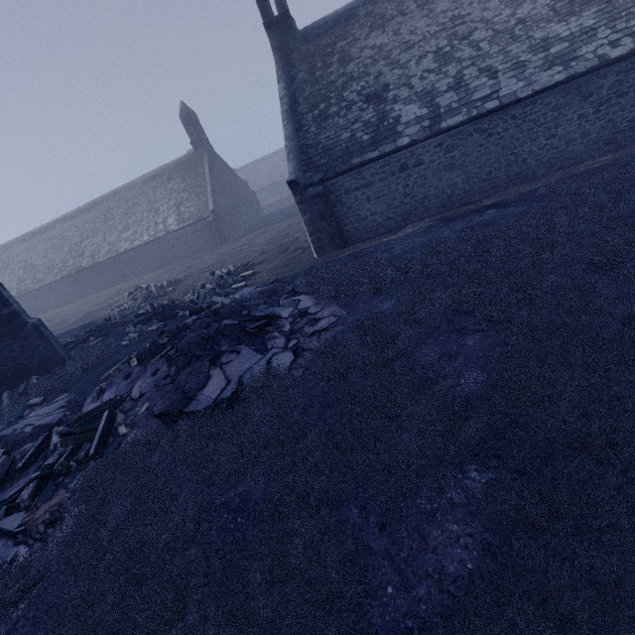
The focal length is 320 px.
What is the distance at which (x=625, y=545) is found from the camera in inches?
88.5

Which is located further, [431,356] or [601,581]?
[431,356]

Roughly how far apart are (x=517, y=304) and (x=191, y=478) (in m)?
5.97

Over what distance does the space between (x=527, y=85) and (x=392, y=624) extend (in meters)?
14.5

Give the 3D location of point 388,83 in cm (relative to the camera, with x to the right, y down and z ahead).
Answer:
(282, -930, 1264)

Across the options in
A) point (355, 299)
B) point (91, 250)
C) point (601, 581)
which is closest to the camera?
point (601, 581)

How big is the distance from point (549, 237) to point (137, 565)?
888 cm

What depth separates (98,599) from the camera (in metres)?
3.44

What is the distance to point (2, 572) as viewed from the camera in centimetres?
439

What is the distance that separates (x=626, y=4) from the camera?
1027 centimetres

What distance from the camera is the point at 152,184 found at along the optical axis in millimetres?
34094

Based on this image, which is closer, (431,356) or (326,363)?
(431,356)

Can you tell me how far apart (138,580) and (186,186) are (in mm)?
34579

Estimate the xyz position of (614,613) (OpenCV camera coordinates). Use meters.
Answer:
(1.89, 1.89, 2.02)

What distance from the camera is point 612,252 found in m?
5.68

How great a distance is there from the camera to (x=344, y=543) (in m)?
3.14

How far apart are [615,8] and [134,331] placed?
21.0 m

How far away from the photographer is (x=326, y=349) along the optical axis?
6125mm

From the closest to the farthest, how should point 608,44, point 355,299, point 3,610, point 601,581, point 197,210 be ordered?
point 601,581, point 3,610, point 355,299, point 608,44, point 197,210

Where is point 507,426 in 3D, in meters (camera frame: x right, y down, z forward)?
(2.19, 1.25, 3.66)

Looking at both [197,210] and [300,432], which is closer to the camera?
[300,432]

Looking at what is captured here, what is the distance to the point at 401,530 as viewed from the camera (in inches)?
126

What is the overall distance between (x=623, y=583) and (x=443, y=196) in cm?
1252
